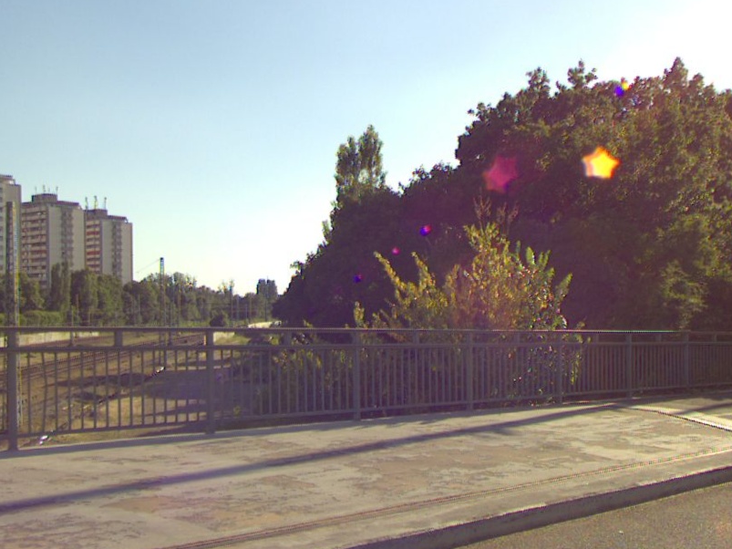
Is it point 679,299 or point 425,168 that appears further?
point 425,168

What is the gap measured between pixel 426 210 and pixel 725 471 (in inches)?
731

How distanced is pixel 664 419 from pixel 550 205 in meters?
15.7

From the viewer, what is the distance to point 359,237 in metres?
26.8

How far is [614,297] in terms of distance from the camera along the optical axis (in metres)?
21.6

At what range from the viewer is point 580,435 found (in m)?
10.8

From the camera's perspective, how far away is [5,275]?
53.9 m

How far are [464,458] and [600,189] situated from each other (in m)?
16.7

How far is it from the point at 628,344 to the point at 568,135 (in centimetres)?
1177

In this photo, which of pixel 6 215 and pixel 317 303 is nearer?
pixel 317 303

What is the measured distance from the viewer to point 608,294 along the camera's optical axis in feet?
70.6

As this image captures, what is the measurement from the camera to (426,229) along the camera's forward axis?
87.5 feet

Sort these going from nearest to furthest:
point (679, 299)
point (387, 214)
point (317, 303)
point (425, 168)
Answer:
point (679, 299) → point (387, 214) → point (425, 168) → point (317, 303)

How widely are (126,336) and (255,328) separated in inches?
69.3

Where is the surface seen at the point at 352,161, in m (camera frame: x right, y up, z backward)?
(-0.86, 5.96, -50.52)

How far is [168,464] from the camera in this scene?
26.0 ft

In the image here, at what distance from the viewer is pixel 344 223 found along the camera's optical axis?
2763 centimetres

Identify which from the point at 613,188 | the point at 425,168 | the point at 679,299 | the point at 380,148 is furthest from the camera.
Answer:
the point at 380,148

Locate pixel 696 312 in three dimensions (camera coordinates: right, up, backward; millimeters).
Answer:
(7138, -812, -20459)

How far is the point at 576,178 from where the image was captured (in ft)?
81.1

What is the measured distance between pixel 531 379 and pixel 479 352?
150 centimetres

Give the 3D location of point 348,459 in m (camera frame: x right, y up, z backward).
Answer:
(-0.17, -1.68, -8.48)

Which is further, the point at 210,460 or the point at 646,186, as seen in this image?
the point at 646,186
